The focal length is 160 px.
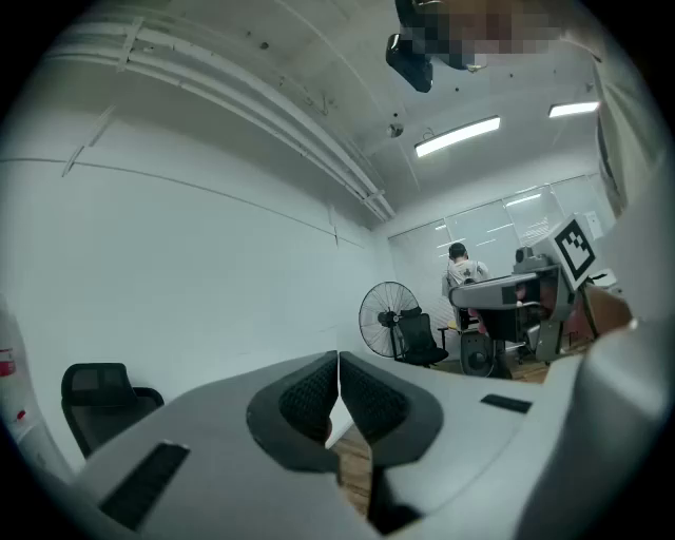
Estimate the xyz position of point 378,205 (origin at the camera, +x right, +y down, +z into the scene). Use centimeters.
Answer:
(68.6, -110.8, 253.5)

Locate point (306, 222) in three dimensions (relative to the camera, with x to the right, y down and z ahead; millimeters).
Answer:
(-332, -519, 1641)

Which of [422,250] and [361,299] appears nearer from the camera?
[361,299]

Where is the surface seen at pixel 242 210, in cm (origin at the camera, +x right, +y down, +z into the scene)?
(-72.2, -45.6, 105.8)

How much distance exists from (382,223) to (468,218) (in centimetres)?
160.8

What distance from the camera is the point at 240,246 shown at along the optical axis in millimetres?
997

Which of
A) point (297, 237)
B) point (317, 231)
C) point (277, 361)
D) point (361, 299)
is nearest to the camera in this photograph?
point (277, 361)

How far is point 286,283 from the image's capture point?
1.24 meters

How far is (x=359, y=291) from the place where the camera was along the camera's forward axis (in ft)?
7.00

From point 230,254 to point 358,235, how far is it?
2046mm

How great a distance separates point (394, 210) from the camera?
117.45 inches

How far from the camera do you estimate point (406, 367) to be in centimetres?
7.4

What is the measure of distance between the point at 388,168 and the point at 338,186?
1.25 metres

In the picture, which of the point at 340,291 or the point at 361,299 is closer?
the point at 340,291

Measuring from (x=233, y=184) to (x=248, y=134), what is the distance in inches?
30.81

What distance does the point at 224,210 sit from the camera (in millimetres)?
940

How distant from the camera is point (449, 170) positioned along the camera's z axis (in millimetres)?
2393

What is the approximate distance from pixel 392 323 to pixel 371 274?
1.13 m

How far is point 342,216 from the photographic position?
7.759ft

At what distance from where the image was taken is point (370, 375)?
7.3 cm

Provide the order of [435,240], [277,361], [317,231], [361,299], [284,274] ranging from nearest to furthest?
[277,361] → [284,274] → [317,231] → [361,299] → [435,240]

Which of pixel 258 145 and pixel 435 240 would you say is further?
pixel 435 240

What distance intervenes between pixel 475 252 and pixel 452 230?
20.74 inches
